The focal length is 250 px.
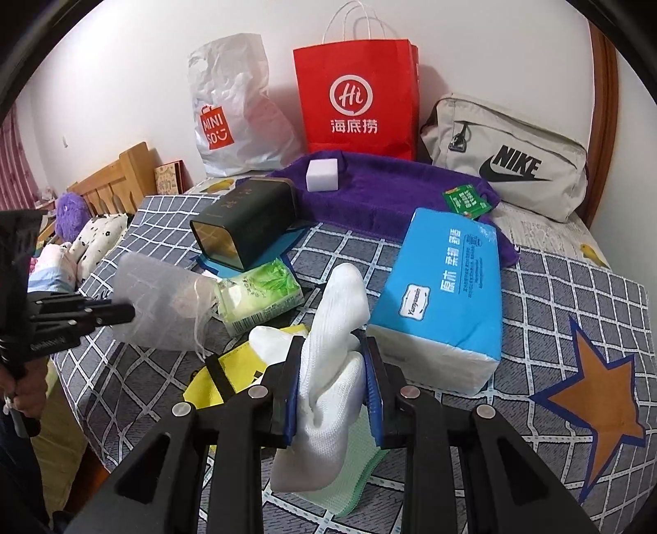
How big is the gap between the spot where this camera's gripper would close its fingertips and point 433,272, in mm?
90

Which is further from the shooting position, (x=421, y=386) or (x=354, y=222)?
(x=354, y=222)

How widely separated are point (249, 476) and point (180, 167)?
1003 millimetres

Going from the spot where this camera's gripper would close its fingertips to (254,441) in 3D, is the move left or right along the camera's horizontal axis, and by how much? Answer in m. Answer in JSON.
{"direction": "left", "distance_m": 0.024}

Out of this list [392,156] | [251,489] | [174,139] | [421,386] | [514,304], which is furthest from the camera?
[174,139]

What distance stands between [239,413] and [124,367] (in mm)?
219

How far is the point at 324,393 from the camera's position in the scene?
87mm

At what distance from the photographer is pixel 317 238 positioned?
303 millimetres

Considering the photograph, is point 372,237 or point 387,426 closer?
point 387,426

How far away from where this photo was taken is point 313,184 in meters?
0.388

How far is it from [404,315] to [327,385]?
7.6cm

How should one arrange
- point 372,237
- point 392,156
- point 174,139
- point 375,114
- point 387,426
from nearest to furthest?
1. point 387,426
2. point 372,237
3. point 375,114
4. point 392,156
5. point 174,139

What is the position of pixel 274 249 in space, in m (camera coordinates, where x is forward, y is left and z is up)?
(0.301, 0.072, 0.037)

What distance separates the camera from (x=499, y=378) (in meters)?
0.156

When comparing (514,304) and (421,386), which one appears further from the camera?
(514,304)

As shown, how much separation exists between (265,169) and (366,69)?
0.988ft

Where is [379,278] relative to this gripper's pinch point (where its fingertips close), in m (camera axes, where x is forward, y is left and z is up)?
(0.125, -0.045, 0.038)

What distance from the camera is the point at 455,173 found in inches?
14.77

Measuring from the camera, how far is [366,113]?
15.77 inches

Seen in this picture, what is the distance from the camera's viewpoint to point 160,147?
71.3 cm

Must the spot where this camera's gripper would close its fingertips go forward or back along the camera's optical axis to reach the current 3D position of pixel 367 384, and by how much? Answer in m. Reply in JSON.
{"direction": "back", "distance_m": 0.032}

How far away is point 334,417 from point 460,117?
0.491 metres

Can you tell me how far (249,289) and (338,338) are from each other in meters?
0.143

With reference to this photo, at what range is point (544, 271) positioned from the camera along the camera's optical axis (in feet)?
0.738

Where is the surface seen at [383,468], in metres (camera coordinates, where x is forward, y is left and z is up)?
(0.127, -0.032, -0.121)

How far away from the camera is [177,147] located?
0.699m

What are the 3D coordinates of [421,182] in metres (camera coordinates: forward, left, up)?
(0.407, -0.155, 0.172)
